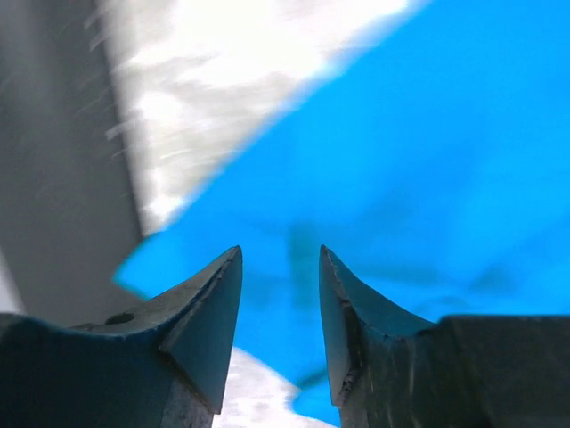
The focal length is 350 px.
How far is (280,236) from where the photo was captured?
24.0cm

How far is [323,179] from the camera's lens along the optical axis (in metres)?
0.220

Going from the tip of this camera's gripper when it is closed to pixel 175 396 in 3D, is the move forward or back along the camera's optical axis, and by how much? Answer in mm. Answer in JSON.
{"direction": "back", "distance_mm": 80}

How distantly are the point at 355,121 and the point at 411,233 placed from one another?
8.3 centimetres

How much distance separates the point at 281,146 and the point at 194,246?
0.316 ft

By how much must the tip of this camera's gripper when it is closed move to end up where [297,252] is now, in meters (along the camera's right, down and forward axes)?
(0.009, 0.010, 0.095)

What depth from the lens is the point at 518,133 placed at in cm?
19.9

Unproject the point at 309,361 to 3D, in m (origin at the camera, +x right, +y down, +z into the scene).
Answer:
(0.014, 0.123, 0.289)

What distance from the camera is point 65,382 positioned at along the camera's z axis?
41mm

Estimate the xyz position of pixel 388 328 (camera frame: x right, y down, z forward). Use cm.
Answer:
(1.9, 2.3, 6.8)

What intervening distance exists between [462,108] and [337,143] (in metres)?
0.073

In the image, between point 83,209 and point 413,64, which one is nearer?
point 413,64

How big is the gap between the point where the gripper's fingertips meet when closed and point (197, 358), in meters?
0.071

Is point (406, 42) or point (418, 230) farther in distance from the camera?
point (418, 230)

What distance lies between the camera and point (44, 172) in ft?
0.770

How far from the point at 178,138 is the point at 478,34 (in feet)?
0.588

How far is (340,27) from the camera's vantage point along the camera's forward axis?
0.187 m

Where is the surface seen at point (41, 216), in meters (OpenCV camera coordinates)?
(-0.180, 0.003, 0.250)

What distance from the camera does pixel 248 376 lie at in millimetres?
303

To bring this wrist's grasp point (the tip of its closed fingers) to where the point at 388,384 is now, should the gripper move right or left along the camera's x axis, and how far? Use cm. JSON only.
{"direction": "right", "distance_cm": 2.0}

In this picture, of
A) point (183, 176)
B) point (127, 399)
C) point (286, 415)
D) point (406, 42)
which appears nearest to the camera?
point (127, 399)

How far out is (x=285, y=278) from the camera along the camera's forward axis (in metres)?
0.255

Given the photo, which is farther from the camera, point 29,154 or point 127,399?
point 29,154

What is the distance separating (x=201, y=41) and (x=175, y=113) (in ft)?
0.146

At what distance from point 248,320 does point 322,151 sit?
0.147 m

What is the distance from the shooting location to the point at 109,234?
252mm

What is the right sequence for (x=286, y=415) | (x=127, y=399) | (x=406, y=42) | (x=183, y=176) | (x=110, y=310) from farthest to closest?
1. (x=286, y=415)
2. (x=110, y=310)
3. (x=183, y=176)
4. (x=406, y=42)
5. (x=127, y=399)
